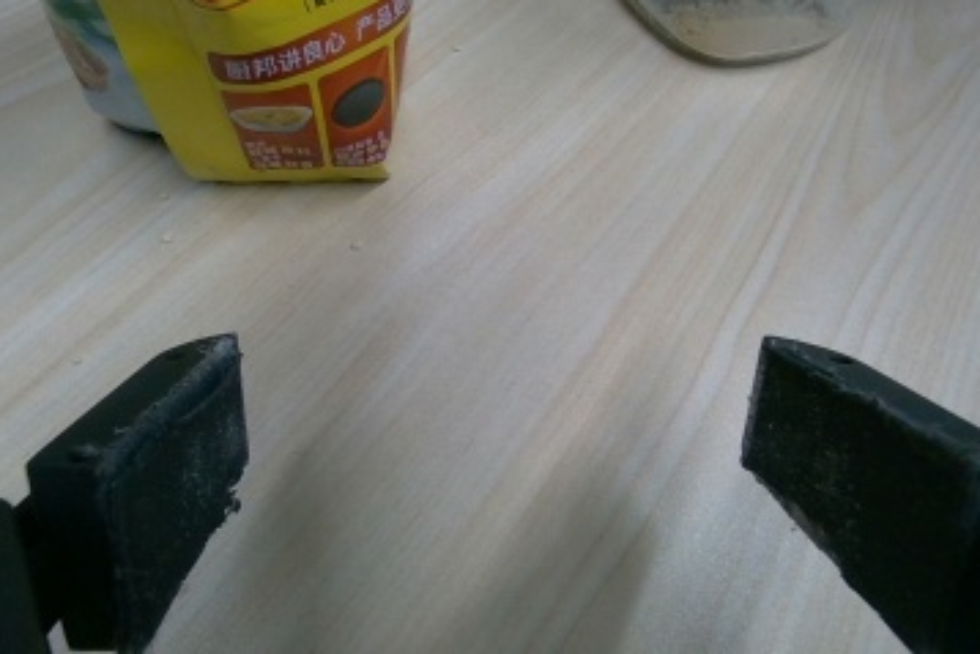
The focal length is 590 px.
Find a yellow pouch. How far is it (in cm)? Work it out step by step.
Pixel: (266, 72)
Endpoints: (140, 88), (398, 88)
Size in pixels = 398 - 140 = 258 px
Physical size ≈ 4.9 cm
Distance from the camera = focal length * physical size / size in pixels = 590 * 4.9 / 258 = 11.2 cm
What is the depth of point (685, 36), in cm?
18.7
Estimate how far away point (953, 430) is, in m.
0.06
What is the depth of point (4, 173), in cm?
14.0
